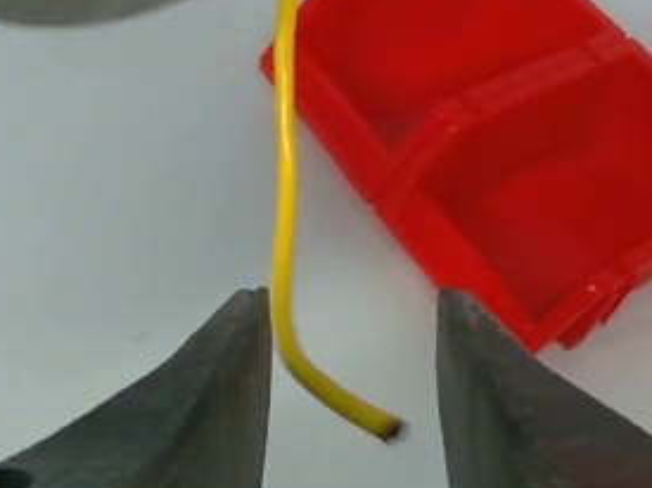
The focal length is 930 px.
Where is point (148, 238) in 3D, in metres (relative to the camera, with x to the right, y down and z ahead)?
(-0.097, -0.004, 0.515)

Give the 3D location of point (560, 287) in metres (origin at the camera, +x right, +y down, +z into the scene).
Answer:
(0.133, 0.025, 0.523)

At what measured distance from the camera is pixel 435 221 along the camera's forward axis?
486mm

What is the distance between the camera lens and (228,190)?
0.539 m

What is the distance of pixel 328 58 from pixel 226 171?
0.099 m

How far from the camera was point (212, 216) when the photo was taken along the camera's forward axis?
0.527 metres

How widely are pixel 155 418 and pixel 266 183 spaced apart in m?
0.452

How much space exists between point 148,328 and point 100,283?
0.037m

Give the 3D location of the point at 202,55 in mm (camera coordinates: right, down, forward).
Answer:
(-79, -122, 595)

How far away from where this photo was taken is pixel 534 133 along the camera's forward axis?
1.752ft

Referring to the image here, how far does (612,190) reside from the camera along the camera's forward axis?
56.7 centimetres

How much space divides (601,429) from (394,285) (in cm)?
42.6

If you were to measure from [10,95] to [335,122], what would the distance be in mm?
199

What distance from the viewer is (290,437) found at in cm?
45.9

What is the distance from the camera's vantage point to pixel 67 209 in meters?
0.520

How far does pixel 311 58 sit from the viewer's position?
1.803 feet

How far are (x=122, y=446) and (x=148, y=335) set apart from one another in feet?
1.322

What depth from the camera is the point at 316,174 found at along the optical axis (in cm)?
55.2
